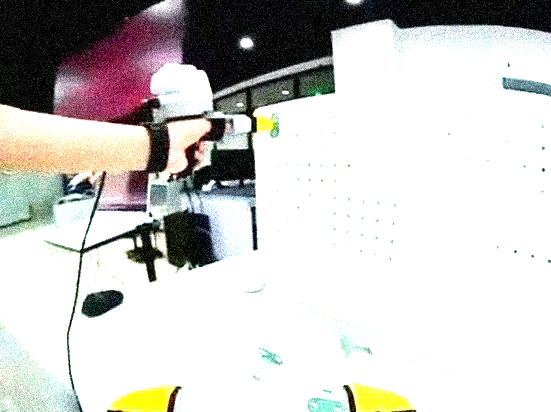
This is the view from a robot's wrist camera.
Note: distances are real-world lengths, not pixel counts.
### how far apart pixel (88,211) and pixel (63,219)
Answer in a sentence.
The vector from pixel (88,211) to pixel (63,219) has a length of 39.6cm.

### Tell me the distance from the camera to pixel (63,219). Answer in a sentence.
Relative to the camera, pixel (63,219) sits at a depth of 320.1cm.

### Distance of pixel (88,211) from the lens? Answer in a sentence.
The scene depth at pixel (88,211) is 338.2cm.

